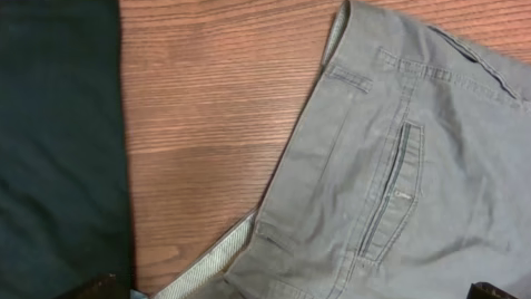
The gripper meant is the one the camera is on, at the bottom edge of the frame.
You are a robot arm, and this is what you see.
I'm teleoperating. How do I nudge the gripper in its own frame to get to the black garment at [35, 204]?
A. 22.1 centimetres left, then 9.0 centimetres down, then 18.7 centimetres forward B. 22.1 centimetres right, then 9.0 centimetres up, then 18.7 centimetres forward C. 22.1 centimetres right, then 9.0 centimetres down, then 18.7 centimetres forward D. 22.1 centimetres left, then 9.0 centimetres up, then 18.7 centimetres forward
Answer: A
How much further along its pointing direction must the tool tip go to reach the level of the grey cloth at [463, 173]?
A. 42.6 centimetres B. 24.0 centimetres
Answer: B
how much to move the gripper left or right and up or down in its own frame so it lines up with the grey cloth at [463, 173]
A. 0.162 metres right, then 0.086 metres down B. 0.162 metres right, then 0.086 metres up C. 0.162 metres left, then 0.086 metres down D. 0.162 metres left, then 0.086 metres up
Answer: A
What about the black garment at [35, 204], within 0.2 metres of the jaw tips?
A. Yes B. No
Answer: B
